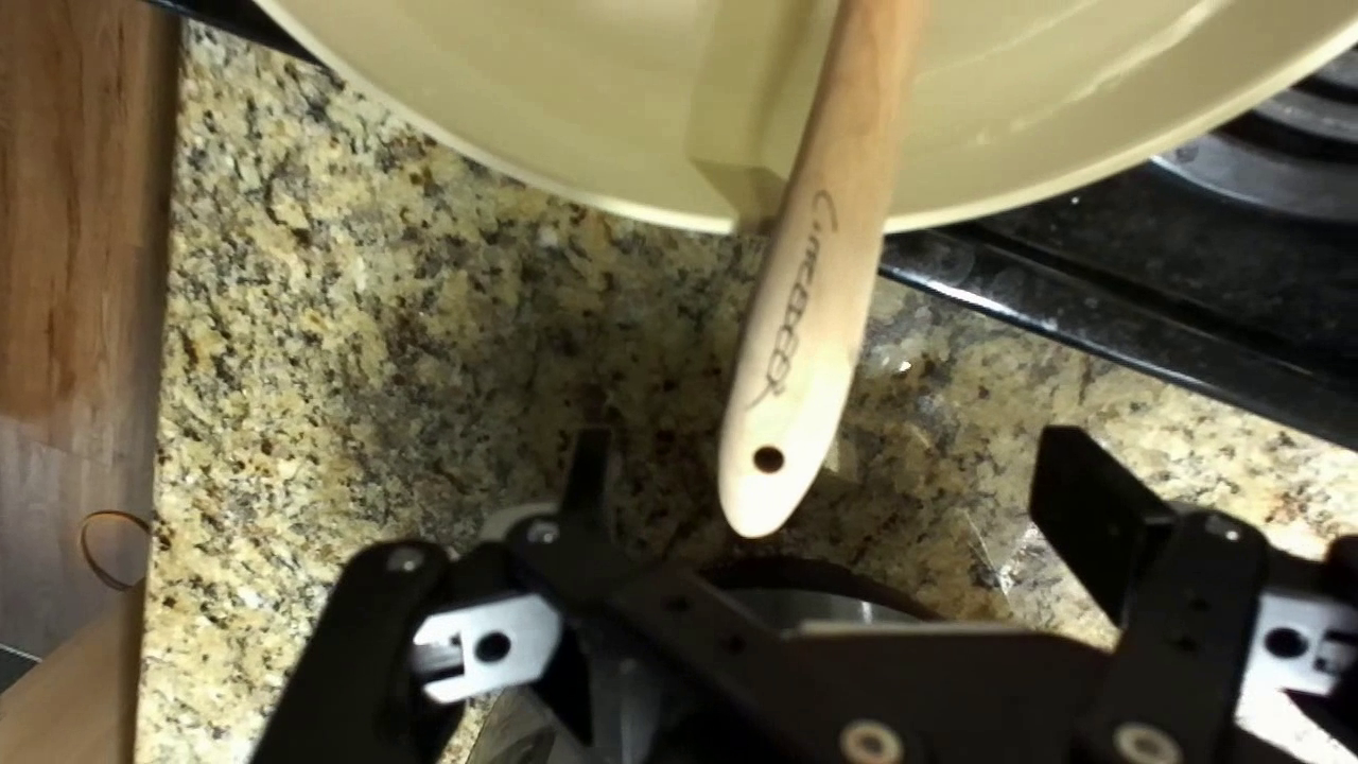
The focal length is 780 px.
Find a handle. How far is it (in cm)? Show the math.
Pixel: (813, 290)
Opposite edges: (766, 253), (874, 277)
Apparent size = sqrt((874 - 766)^2 + (277 - 253)^2) = 111 px
Actual size: about 2.0 cm
Depth = focal length * actual size / apparent size = 780 * 2.0 / 111 = 14.1 cm
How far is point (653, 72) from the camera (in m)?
0.19
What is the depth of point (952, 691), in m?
0.09
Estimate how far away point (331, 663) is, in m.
0.09
